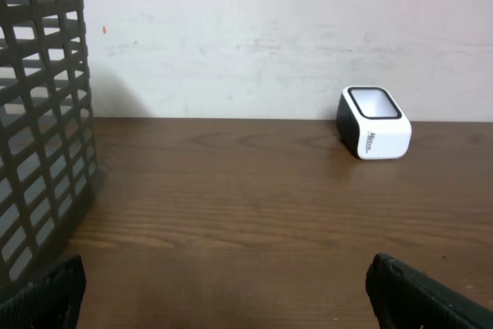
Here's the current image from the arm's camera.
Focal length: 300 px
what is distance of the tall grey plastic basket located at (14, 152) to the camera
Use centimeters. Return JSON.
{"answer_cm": 22.9}
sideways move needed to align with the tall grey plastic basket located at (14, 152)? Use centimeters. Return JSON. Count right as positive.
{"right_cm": -16.3}
